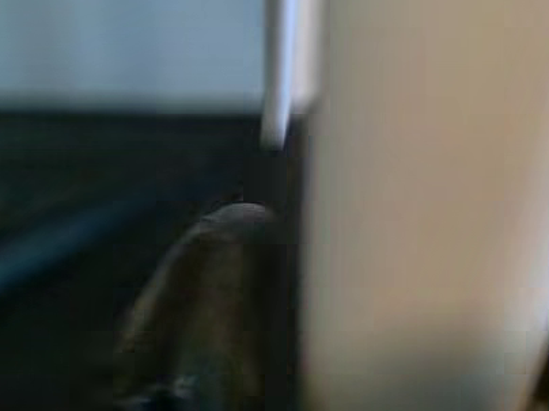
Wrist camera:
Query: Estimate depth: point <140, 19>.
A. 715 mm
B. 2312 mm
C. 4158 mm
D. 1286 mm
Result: A
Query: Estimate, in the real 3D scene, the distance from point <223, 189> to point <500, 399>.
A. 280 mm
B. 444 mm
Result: B
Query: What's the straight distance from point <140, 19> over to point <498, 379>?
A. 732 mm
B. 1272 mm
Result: A
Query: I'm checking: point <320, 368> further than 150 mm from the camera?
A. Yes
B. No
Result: B
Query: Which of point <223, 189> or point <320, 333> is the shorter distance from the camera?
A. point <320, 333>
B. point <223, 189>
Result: A
